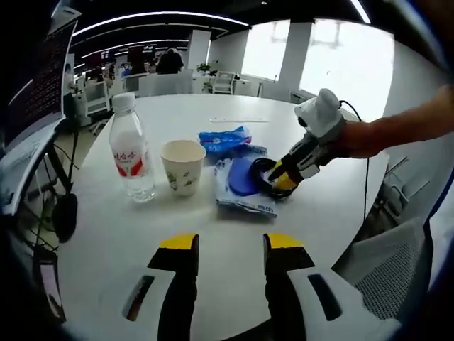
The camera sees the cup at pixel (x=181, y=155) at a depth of 25.2 centimetres.
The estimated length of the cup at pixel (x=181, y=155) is 9.0 centimetres.
